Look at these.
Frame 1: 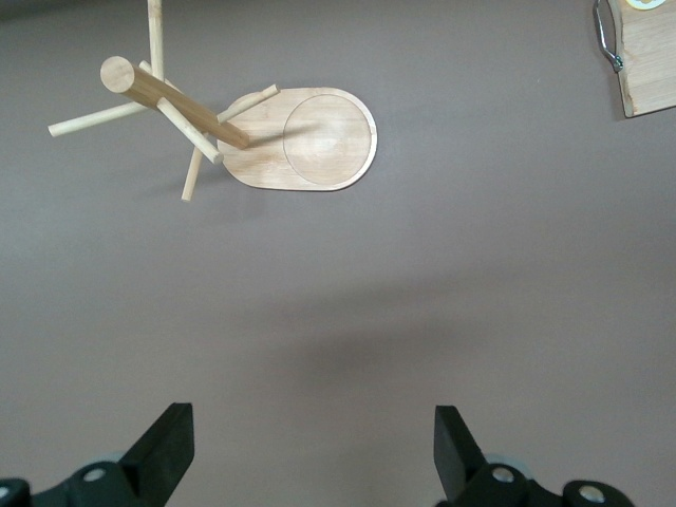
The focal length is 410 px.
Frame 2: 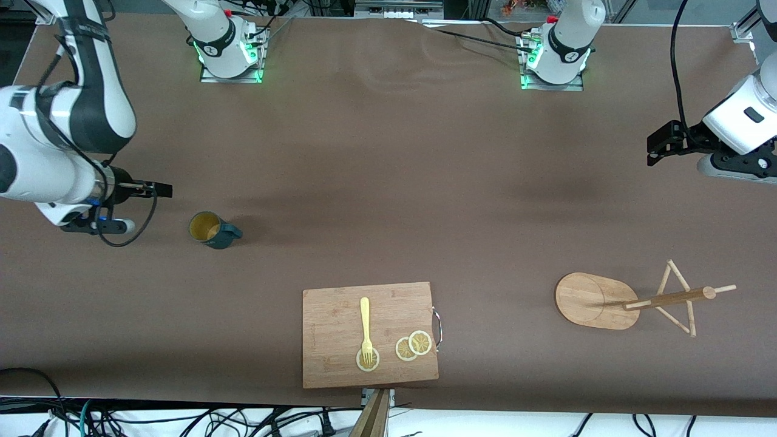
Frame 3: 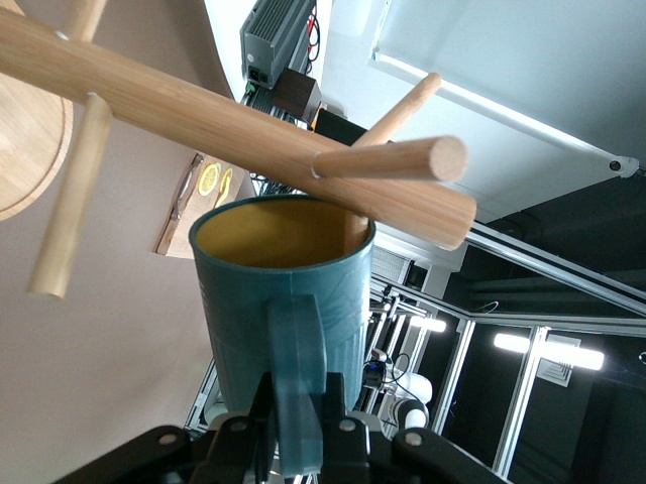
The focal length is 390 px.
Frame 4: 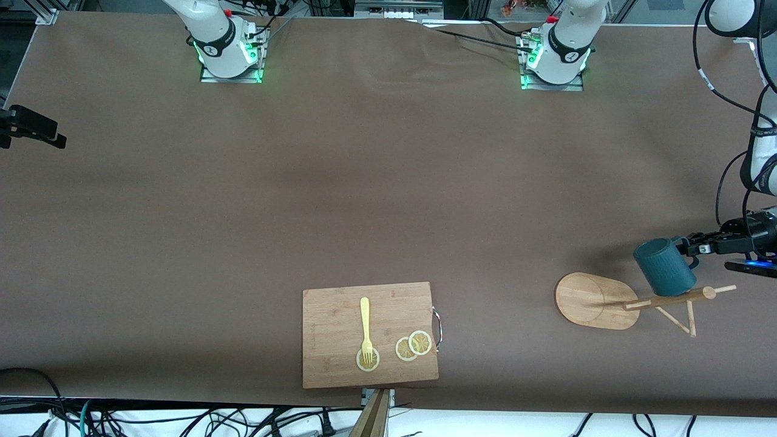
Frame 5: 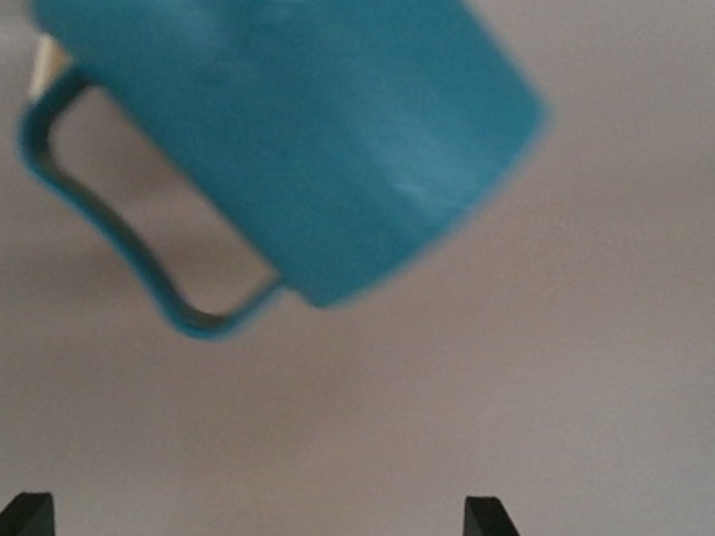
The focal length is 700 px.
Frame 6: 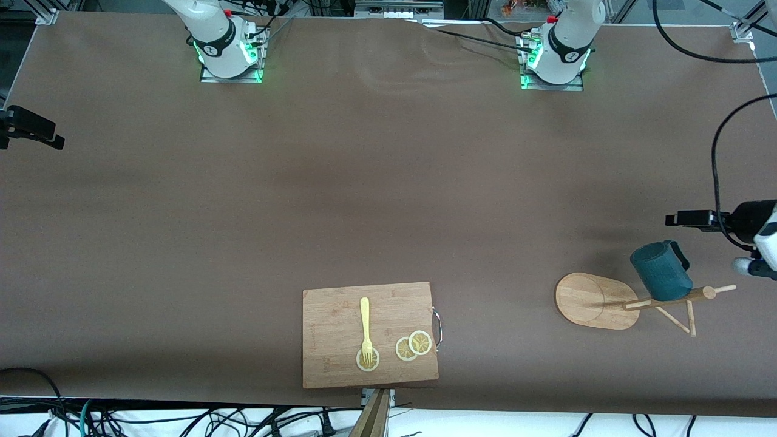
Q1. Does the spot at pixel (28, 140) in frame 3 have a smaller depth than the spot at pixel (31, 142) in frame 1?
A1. Yes.

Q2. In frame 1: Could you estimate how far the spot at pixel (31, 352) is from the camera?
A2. 611 millimetres.

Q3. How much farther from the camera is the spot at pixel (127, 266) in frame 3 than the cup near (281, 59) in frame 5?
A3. 425 millimetres.

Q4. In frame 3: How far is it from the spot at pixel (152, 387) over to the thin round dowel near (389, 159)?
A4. 1048 millimetres.

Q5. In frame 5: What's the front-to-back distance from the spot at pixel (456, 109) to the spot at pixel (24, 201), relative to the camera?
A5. 227 millimetres.

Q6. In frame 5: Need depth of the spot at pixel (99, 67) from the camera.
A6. 136 millimetres.

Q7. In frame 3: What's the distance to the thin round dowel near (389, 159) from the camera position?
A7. 120 millimetres.

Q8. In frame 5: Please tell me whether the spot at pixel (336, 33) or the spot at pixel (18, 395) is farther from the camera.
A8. The spot at pixel (18, 395).

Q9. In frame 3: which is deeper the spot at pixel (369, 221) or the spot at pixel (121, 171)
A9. The spot at pixel (121, 171).

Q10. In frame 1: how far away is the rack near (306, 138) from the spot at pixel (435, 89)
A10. 182 millimetres.

